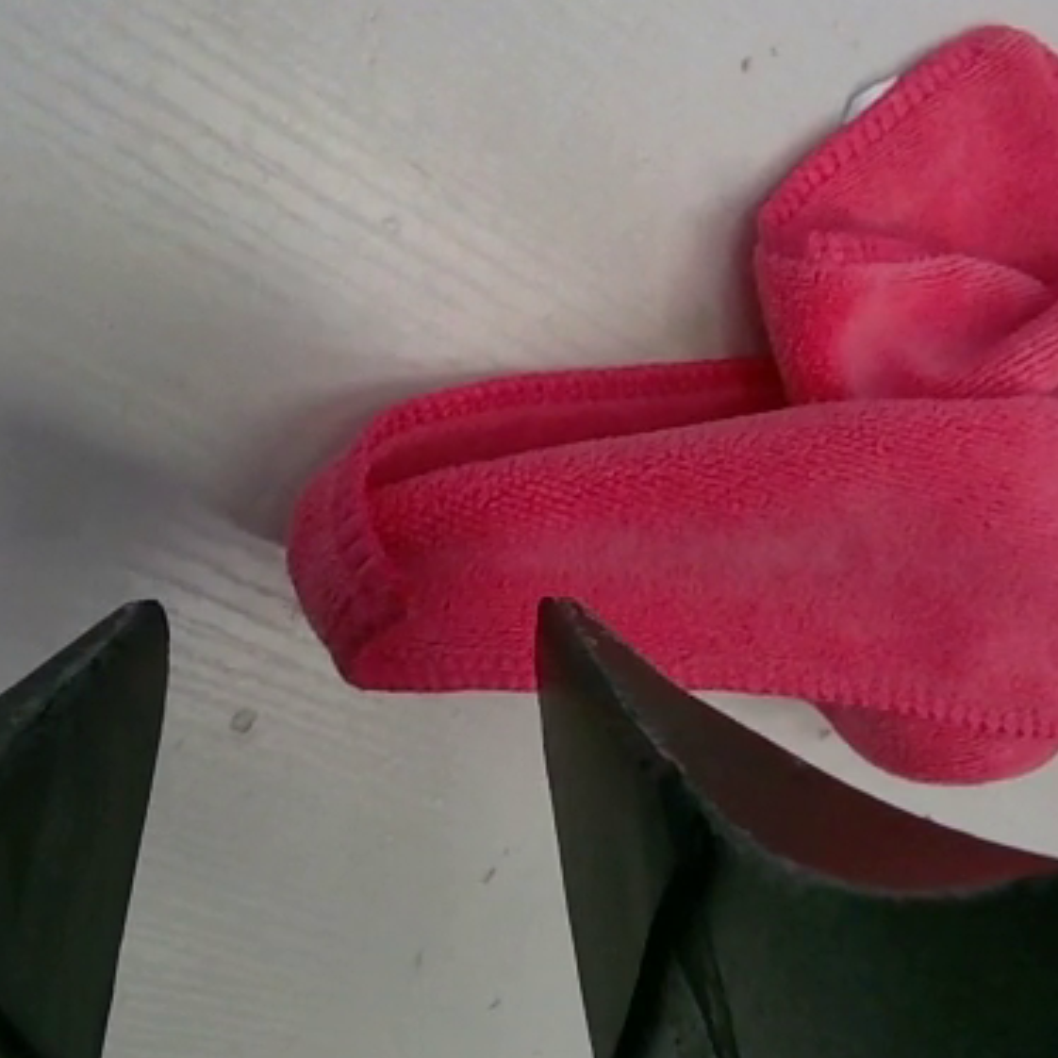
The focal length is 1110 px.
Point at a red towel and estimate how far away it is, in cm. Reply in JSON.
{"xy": [991, 524], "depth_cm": 18.4}
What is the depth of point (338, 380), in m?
0.177
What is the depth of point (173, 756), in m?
0.181
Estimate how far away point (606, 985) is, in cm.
10.5
